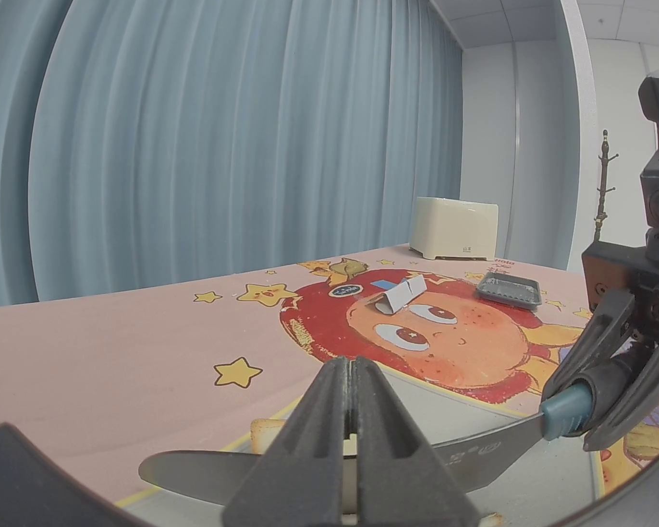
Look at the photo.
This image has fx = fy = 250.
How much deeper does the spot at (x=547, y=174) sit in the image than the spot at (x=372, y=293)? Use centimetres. Depth difference is 146.3 centimeters.
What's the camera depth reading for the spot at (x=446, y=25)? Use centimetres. Somewhere near 163.5 centimeters.
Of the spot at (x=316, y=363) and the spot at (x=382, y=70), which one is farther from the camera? The more distant is the spot at (x=382, y=70).
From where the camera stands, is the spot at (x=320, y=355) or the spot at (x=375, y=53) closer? The spot at (x=320, y=355), I think.
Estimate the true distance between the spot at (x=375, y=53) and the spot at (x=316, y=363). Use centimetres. About 160.1 centimeters.
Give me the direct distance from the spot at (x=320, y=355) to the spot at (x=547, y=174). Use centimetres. About 282.0 centimeters, straight-line.
